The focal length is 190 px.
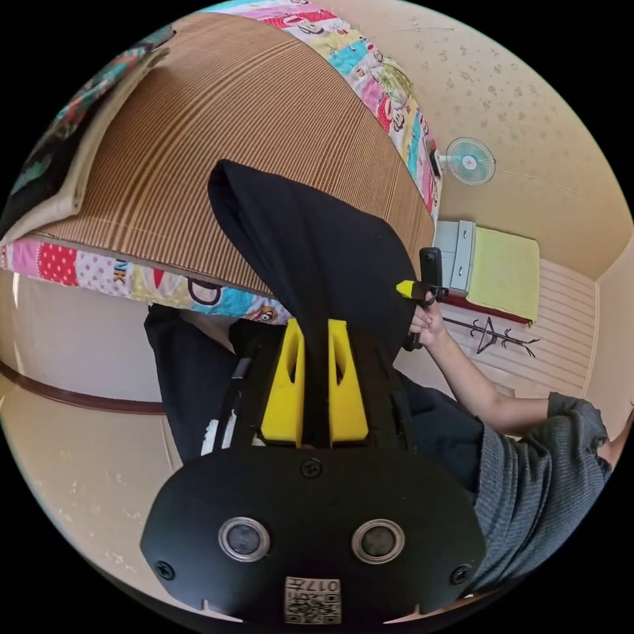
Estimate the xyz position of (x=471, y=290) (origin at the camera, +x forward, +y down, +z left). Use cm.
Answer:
(136.6, -30.0, -142.4)

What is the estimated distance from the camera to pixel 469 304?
4.816 ft

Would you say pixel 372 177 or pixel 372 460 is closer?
pixel 372 460

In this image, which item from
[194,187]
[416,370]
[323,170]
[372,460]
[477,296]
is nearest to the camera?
[372,460]

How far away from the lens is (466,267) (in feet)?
4.406

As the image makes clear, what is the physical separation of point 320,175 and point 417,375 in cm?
213.3

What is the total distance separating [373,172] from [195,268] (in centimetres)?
56.2

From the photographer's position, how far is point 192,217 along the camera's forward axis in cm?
21.0

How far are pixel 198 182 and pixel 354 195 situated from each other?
1.262ft

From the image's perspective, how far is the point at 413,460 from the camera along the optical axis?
45 mm

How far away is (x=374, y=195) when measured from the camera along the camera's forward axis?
0.481 metres

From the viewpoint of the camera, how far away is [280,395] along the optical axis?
7.3 cm

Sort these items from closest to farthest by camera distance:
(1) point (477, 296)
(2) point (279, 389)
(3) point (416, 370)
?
(2) point (279, 389)
(1) point (477, 296)
(3) point (416, 370)

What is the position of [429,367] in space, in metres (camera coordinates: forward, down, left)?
(1.821, 0.492, -1.232)

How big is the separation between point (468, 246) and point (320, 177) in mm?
1786

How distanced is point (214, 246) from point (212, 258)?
0.020 metres

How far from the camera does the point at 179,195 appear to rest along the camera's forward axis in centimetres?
18.4

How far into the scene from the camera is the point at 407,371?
6.514 ft

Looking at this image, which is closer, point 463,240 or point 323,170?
point 323,170

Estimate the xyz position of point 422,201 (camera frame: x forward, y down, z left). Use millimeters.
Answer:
(716, -597, -510)

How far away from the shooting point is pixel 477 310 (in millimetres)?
1446

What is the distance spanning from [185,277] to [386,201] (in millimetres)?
618

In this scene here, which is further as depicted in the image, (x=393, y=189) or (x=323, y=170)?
(x=393, y=189)
